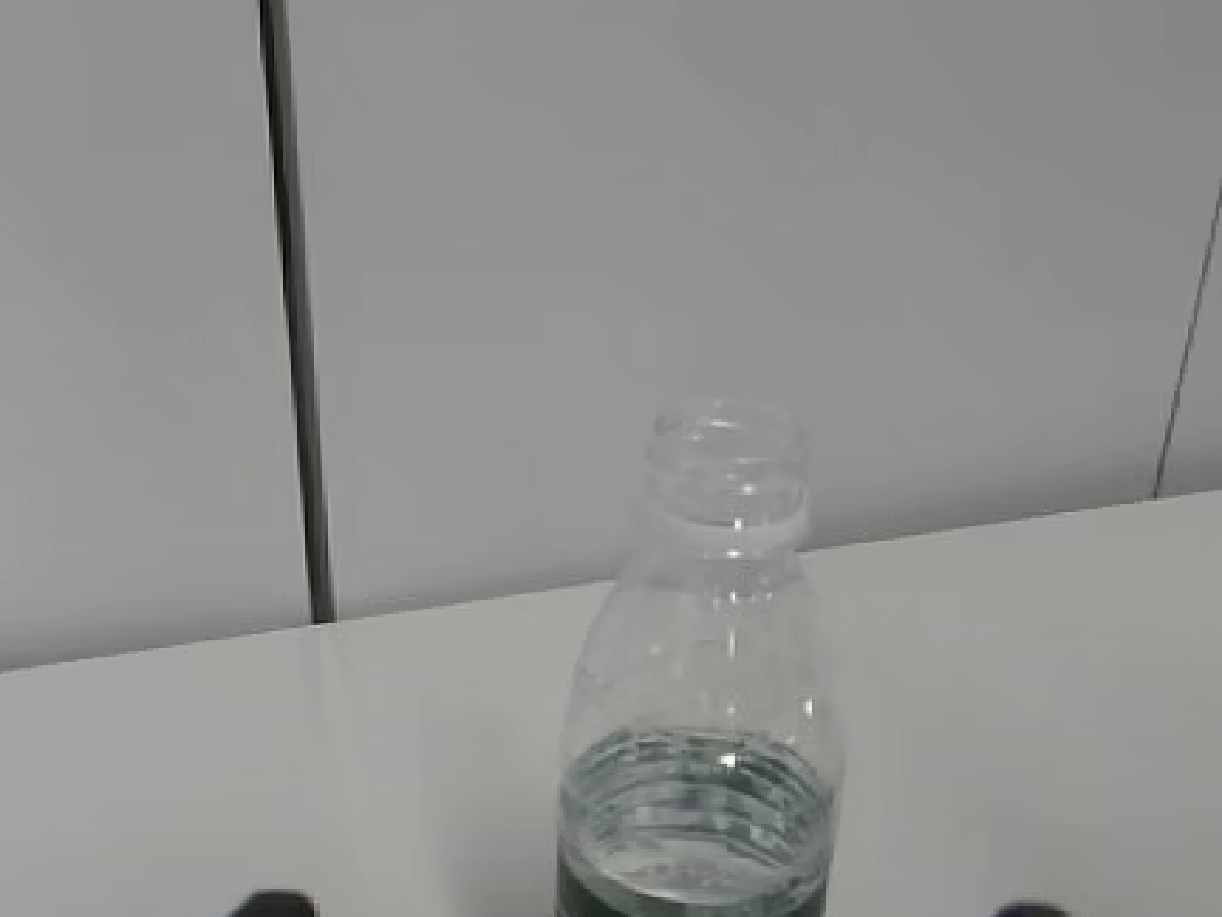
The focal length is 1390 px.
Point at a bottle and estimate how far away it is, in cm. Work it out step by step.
Location: (694, 810)
Edges: (561, 787), (838, 803)
Size in the image = √((838 − 561)² + (803 − 787)²) = 277 px
True size ≈ 5.7 cm
Depth = focal length × true size ÷ size in the image = 1390 × 5.7 ÷ 277 = 28.6 cm
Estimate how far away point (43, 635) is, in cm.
50.5
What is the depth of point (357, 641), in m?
0.52
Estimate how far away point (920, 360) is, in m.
0.59
